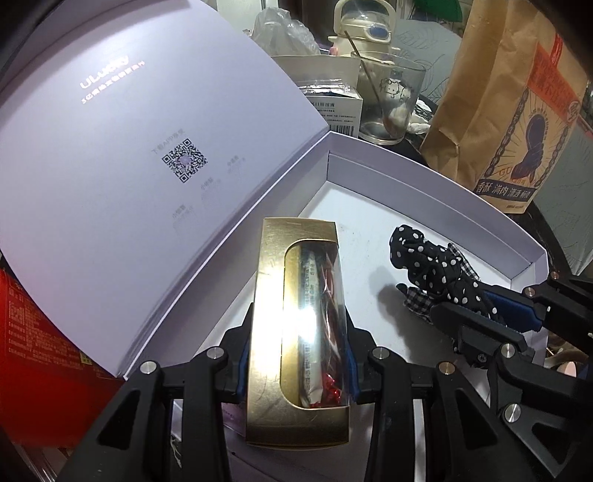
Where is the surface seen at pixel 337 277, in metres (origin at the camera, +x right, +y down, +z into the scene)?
(0.018, 0.011, 0.095)

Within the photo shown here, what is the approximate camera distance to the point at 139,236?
89 mm

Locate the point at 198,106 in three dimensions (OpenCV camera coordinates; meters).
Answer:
(-0.055, -0.082, 0.102)

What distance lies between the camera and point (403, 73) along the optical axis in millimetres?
195

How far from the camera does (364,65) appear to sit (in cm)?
21.0

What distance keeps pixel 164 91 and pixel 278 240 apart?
0.356ft

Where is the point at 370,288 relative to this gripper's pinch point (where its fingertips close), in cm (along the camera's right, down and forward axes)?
(5.4, -0.8, 2.4)

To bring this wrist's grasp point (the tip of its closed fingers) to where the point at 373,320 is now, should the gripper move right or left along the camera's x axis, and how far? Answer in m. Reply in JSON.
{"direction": "right", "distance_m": 0.053}

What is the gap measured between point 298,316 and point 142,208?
87mm

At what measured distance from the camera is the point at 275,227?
0.105 meters

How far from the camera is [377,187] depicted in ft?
0.588

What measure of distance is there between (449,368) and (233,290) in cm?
12.8

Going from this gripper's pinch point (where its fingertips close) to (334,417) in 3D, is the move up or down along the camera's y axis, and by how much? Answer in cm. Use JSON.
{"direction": "down", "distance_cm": 2.2}

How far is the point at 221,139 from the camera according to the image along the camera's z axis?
0.111 metres

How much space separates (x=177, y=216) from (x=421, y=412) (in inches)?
7.45

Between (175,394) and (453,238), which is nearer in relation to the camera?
(175,394)

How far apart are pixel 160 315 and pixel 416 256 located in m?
0.130

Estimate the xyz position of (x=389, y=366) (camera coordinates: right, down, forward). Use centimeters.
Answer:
(3.3, 4.1, 6.8)

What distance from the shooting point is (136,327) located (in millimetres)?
86

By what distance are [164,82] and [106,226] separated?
0.087 m

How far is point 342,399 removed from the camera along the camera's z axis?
0.218 ft

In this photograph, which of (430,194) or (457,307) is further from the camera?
(430,194)

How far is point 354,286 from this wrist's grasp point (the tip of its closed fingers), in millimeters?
50

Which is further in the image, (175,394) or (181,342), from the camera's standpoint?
(181,342)

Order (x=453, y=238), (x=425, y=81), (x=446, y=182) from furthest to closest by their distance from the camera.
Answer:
(x=425, y=81), (x=453, y=238), (x=446, y=182)

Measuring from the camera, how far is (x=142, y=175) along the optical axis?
0.088 meters

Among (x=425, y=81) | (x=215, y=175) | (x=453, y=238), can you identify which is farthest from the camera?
(x=425, y=81)
